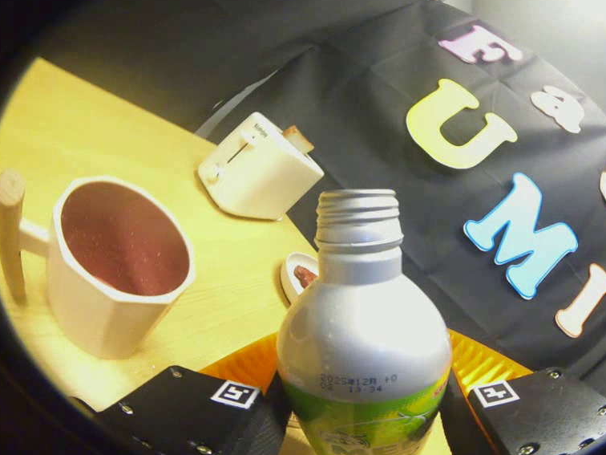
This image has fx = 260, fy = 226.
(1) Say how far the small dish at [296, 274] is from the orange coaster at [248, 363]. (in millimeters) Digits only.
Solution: 325
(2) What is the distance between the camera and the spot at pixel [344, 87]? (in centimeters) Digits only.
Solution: 73.3
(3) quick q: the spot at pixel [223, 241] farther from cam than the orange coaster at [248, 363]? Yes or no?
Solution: yes
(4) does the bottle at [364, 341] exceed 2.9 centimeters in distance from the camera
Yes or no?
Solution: yes
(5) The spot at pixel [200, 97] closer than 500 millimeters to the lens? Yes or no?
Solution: no
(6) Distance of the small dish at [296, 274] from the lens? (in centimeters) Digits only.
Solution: 42.3
